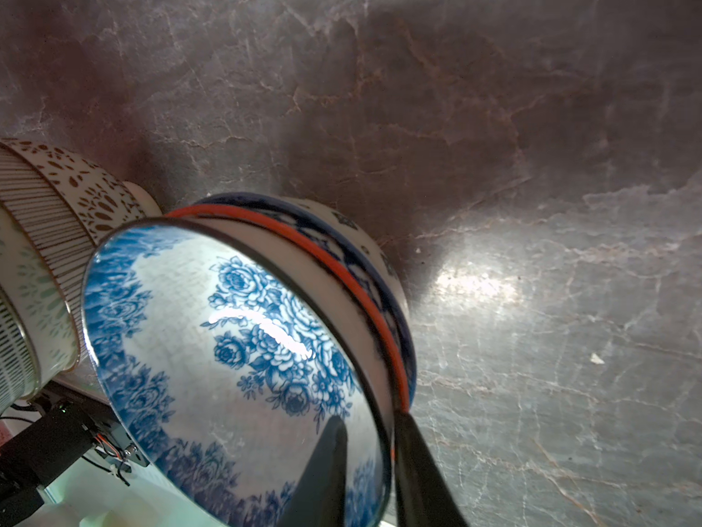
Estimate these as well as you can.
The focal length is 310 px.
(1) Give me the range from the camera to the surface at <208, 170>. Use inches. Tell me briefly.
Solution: Close to 7.1 inches.
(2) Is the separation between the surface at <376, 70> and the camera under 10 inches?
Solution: yes
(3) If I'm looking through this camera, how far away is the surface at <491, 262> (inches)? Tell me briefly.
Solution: Approximately 5.5 inches.
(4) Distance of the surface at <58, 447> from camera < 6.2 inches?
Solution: no
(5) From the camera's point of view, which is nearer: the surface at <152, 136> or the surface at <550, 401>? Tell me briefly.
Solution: The surface at <550, 401>, it seems.
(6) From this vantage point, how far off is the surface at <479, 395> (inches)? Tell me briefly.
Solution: Depth: 6.7 inches.
